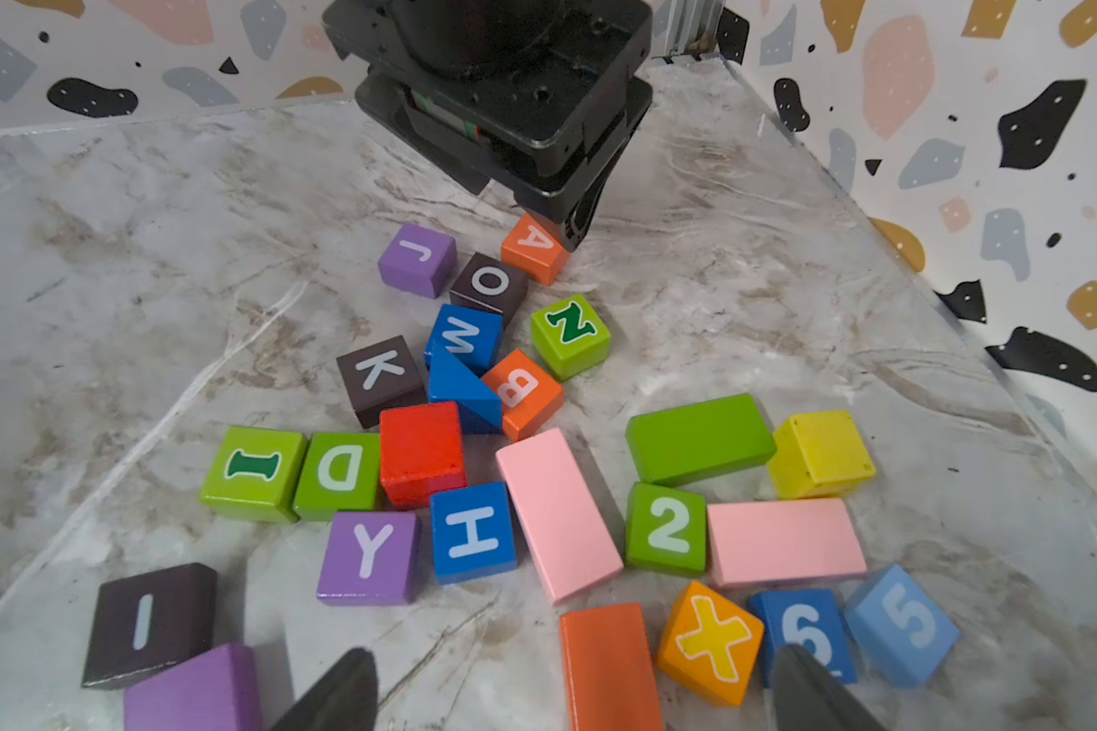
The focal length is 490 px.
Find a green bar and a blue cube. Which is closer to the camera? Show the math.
Green bar: pixel (711, 439), depth ≈ 21.5 cm
Blue cube: pixel (906, 634), depth ≈ 18.3 cm
Comparison: 18.3 < 21.5
Closer to the camera: blue cube
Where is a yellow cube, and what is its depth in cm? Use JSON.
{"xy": [824, 463], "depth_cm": 19.9}
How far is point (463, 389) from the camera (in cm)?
20.1
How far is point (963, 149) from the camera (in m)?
0.296
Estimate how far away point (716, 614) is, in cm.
17.5
